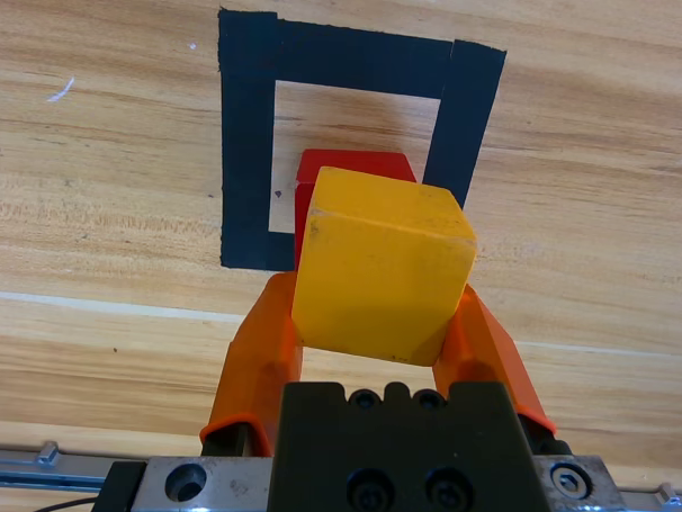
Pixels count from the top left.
How far from the small plain yellow cube at (x=380, y=269) is the surface at (x=64, y=29)? Answer in millimetres.
=> about 142 mm
How far from the surface at (x=178, y=251) is the surface at (x=670, y=128)? Answer in millimetres.
=> about 210 mm
How far from the surface at (x=317, y=217) is the surface at (x=660, y=160)? Answer in millimetres.
=> about 158 mm
